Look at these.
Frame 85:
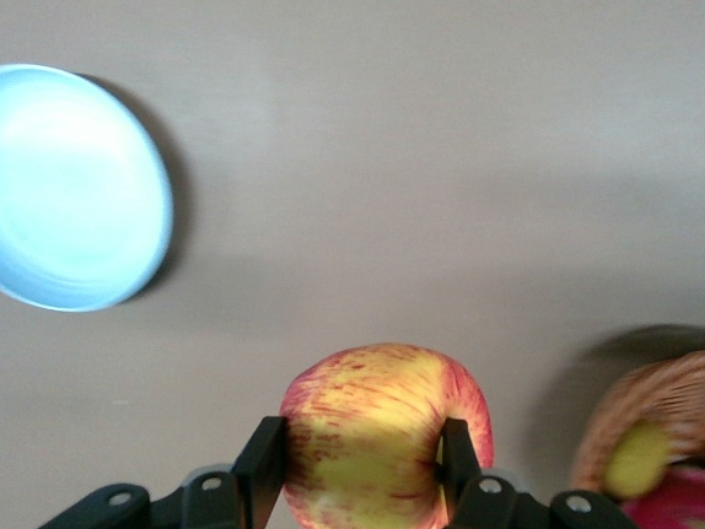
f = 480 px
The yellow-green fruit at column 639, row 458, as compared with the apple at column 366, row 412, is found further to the right in the image.
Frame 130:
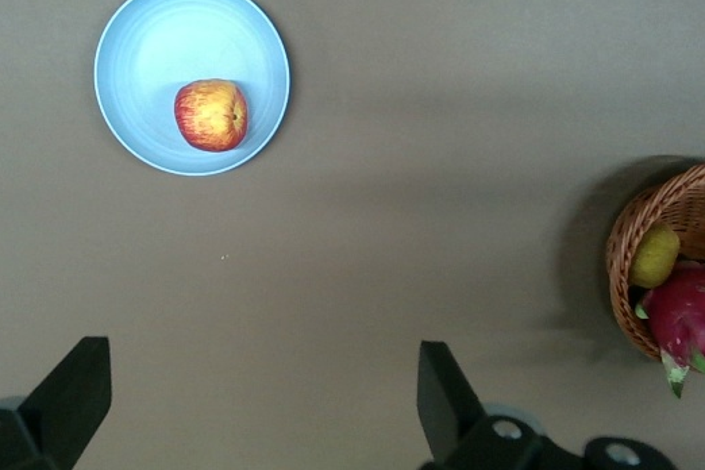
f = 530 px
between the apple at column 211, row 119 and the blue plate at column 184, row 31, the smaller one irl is the apple.
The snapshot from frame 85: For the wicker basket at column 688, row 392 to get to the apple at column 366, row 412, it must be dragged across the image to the left.
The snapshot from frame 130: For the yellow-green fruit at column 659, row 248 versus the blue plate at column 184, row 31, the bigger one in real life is the blue plate.
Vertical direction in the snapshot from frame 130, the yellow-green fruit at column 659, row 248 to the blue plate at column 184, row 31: up.
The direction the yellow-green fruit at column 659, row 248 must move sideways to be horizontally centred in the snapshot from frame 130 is left.
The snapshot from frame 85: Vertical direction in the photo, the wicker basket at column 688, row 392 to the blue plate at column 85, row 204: up.
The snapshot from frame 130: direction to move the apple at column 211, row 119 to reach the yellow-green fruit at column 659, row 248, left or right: right
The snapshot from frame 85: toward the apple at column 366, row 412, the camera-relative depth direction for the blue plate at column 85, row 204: closer
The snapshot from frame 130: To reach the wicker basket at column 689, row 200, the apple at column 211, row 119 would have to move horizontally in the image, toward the right.
